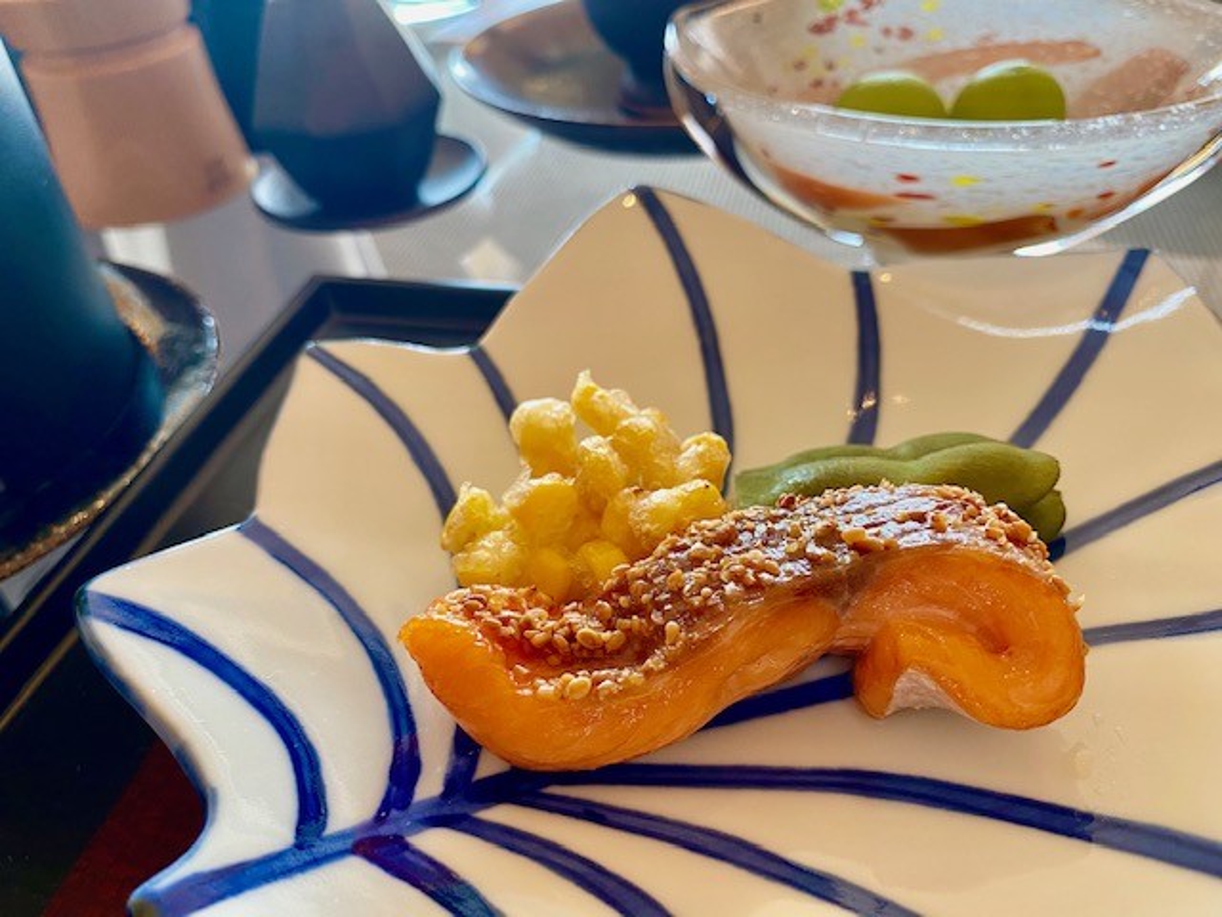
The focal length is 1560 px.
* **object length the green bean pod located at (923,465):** 49mm
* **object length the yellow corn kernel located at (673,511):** 14mm
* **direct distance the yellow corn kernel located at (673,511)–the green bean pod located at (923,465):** 41mm
